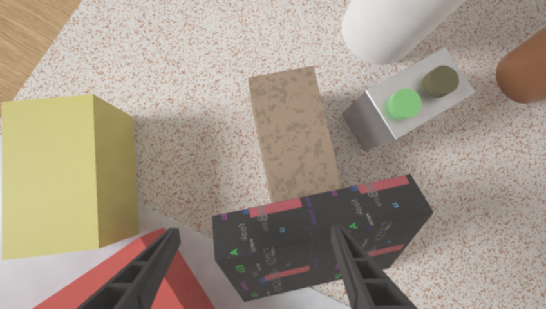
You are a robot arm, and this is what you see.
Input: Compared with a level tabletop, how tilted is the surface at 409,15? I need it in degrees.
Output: 90°.
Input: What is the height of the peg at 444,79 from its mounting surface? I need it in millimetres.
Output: 9 millimeters.
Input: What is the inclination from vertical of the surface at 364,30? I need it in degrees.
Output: 0°.
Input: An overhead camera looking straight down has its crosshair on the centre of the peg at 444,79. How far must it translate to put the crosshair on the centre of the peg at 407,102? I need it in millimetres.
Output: 28 millimeters.
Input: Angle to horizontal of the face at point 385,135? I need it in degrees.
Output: 90°.
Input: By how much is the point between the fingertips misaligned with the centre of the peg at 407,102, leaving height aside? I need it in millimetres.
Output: 119 millimeters.
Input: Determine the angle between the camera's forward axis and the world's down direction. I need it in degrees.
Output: 7°.
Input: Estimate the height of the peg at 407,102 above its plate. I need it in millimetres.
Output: 7 millimeters.
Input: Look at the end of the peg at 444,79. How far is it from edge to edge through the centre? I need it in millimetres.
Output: 19 millimeters.
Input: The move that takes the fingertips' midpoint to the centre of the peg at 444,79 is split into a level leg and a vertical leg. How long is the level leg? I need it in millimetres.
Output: 147 millimeters.
